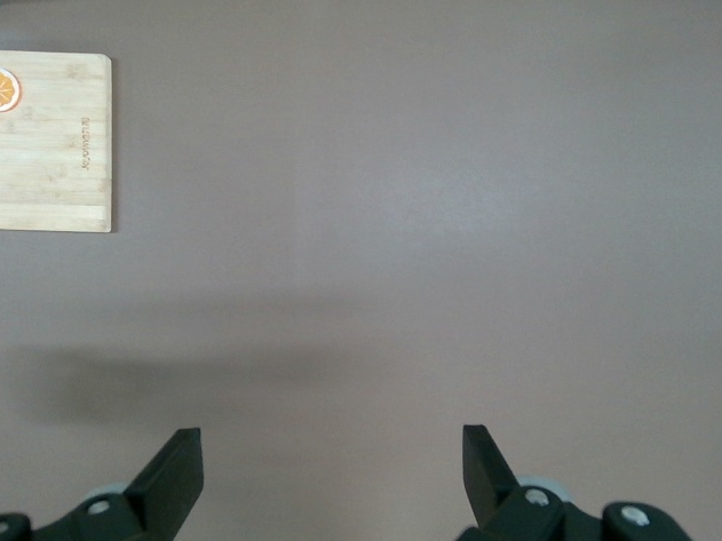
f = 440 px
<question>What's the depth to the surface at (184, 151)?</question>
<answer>61 centimetres.</answer>
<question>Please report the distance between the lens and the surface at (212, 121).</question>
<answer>60 centimetres.</answer>
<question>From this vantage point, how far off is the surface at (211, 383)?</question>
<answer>63 centimetres.</answer>
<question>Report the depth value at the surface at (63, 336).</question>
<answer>63 centimetres.</answer>
